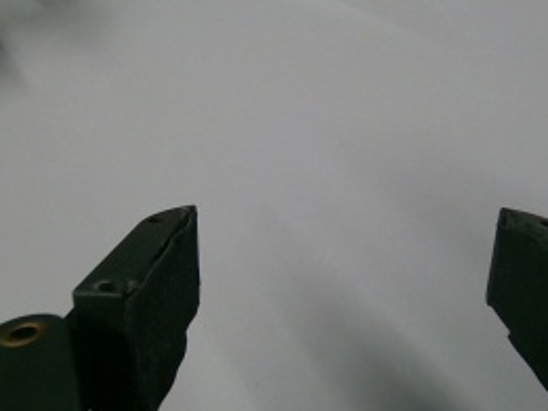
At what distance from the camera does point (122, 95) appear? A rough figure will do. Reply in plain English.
Roughly 0.28 m.

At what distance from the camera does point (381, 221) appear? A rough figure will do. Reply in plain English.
Roughly 0.17 m.

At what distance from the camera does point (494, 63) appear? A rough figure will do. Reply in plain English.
Roughly 0.20 m.

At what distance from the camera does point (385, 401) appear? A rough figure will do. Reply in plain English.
Roughly 0.13 m.

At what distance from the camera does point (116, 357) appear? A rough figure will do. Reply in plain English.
Roughly 0.07 m.

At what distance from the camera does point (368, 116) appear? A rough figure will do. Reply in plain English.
Roughly 0.21 m.

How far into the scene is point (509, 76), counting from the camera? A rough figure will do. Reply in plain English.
0.19 m or so.

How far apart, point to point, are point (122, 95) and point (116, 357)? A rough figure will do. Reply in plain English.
It's about 0.24 m.

